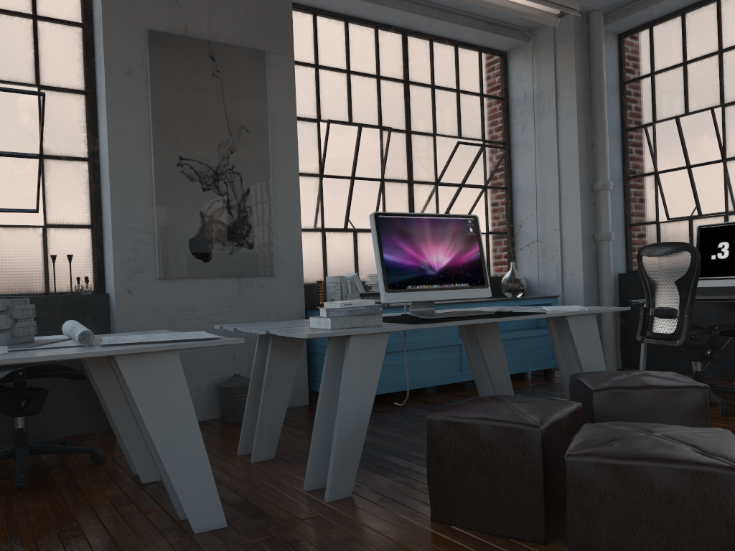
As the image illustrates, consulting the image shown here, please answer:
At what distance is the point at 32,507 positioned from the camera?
8.76ft

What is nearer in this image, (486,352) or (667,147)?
(486,352)

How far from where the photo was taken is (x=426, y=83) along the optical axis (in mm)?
5868

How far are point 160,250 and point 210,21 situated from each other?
5.40ft

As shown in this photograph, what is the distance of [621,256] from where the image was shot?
19.8 feet

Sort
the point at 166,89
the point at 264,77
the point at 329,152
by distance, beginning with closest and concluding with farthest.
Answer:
the point at 166,89, the point at 264,77, the point at 329,152

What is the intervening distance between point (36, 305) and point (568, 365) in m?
3.25

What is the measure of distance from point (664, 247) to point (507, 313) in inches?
57.7

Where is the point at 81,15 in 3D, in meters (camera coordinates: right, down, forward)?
(-1.92, -1.86, 4.27)

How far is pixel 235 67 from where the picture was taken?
4.50 metres

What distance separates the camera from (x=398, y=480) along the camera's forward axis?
9.35 ft

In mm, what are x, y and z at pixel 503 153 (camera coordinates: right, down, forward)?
(1284, -1322, 6005)

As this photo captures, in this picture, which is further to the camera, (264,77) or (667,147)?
(667,147)

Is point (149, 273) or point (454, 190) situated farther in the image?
point (454, 190)

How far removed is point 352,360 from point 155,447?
0.85 metres

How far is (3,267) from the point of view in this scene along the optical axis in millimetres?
4003

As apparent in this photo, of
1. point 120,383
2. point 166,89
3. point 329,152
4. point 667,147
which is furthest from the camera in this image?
point 667,147

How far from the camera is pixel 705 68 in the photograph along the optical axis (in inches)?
212

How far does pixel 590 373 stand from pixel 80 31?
3875 mm

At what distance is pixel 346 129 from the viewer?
523 cm

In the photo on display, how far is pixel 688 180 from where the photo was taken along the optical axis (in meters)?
5.60

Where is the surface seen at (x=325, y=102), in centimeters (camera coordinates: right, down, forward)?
(-35, -158, 528)

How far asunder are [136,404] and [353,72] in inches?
157
